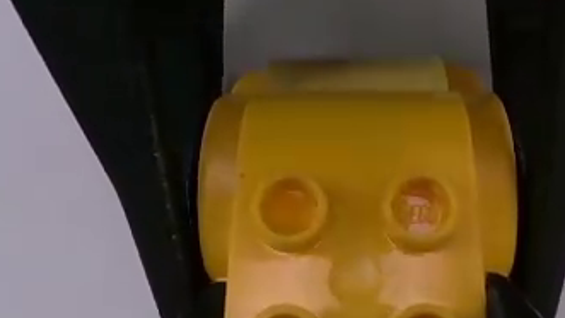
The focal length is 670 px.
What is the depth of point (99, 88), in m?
0.101
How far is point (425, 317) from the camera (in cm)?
8.0
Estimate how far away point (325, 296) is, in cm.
8.3
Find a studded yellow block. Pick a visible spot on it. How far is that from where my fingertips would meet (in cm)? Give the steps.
Where the fingertips would meet: at (356, 317), depth ~ 9.5 cm
Studded yellow block: at (359, 187), depth ~ 8.9 cm
Forward = object depth - fingertip depth = 8.9 - 9.5 = -0.6 cm
Right of the fingertips ~ 0.0 cm
Down from the fingertips ~ -1.9 cm
Distance = sqrt(forward**2 + right**2 + down**2) = sqrt((-0.6)**2 + 0.0**2 + (-1.9)**2) = 2.0 cm
